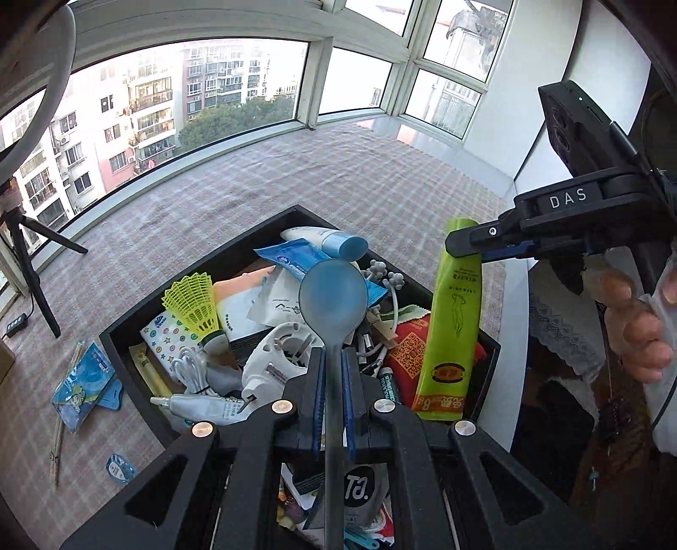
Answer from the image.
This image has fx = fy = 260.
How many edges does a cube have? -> Twelve
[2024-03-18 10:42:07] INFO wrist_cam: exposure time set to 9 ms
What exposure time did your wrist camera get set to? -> The exposure time was set to 9 ms.
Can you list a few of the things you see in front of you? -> Spoon, shuttlecock, tubes, white cable, black tray
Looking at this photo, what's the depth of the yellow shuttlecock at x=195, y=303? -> ~24.0 cm
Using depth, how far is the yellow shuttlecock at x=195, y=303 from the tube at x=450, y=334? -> ~23.7 cm
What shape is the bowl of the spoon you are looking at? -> Oval
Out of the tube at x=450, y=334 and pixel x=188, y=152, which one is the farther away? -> Pixel x=188, y=152
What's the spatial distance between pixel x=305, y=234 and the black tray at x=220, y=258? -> ~10.8 cm
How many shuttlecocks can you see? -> One
